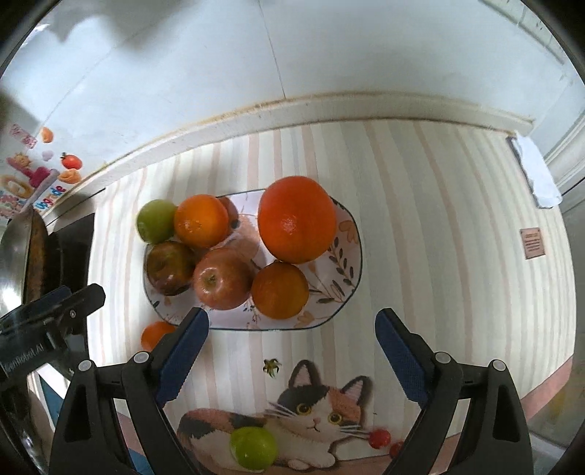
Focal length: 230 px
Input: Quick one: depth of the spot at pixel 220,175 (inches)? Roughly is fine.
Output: 12 in
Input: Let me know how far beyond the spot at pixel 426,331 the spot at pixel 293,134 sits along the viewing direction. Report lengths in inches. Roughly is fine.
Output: 4 in
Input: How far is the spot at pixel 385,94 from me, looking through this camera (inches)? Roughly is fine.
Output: 10 in
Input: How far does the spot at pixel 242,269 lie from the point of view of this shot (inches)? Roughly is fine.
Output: 8 in
